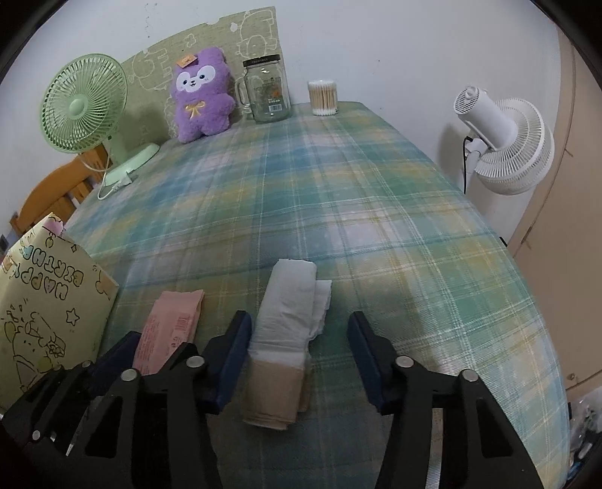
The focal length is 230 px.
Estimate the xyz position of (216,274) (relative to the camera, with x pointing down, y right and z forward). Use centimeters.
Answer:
(1.1, -6.1, 16.3)

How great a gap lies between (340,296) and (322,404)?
2.53 inches

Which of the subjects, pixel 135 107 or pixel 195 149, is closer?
pixel 195 149

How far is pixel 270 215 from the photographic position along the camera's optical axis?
19.7 cm

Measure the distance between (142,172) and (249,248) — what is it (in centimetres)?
37.1

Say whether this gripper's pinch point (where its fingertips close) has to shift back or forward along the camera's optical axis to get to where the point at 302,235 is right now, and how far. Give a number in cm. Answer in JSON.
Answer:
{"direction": "forward", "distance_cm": 4.6}

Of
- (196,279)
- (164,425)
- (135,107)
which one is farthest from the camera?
(135,107)

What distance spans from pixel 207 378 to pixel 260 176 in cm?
22.3

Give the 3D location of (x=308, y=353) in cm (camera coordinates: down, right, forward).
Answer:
(4.9, 0.5, 11.4)

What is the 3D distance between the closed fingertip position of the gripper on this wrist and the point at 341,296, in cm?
2.9

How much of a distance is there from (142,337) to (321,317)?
119mm

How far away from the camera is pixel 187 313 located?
134 millimetres

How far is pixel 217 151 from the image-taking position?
0.334m

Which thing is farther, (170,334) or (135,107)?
(135,107)

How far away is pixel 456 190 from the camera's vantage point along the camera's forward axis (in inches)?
7.52

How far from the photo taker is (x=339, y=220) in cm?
18.1

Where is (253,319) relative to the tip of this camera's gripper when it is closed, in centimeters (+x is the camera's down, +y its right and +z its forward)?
(0.0, -2.8, 0.6)

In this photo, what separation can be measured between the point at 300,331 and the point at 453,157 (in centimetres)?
76.5

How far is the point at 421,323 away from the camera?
0.385ft

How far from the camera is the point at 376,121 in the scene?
13.32 inches

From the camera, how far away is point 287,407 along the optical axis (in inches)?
3.57

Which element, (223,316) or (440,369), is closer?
(440,369)

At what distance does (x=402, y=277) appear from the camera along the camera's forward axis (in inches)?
5.48

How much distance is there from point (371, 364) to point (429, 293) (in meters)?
0.077

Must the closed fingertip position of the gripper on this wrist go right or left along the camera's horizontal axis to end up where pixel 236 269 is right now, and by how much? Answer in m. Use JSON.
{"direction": "left", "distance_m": 0.046}

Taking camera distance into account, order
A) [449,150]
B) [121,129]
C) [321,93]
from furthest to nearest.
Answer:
1. [449,150]
2. [121,129]
3. [321,93]

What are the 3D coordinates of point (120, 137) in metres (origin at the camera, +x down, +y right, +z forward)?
(-0.293, -0.427, 0.372)
